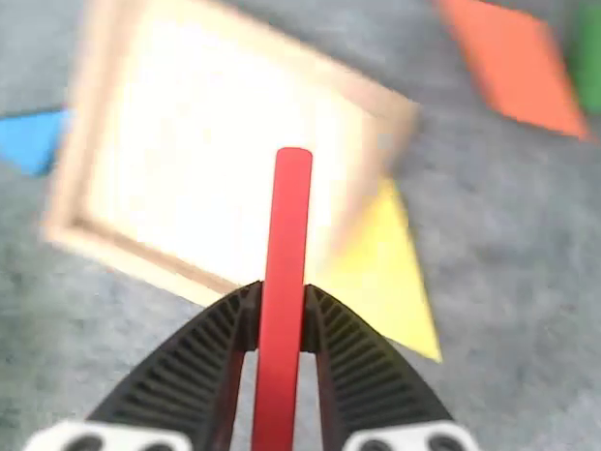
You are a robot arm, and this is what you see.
### How far into the scene is point (103, 160), counting from the camera?
a: 18.7cm
b: 37.2cm
c: 74.1cm
a

### i need the depth for point (225, 185)
a: 19.1cm
b: 10.7cm
c: 34.3cm
a

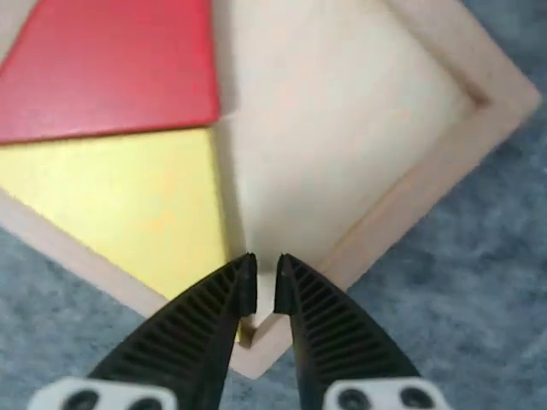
### How far into the scene is point (213, 297), counting from the camera?
a: 10.1cm
b: 5.6cm
a

### i need the depth for point (18, 36)
a: 9.4cm
b: 5.1cm
c: 17.5cm
a

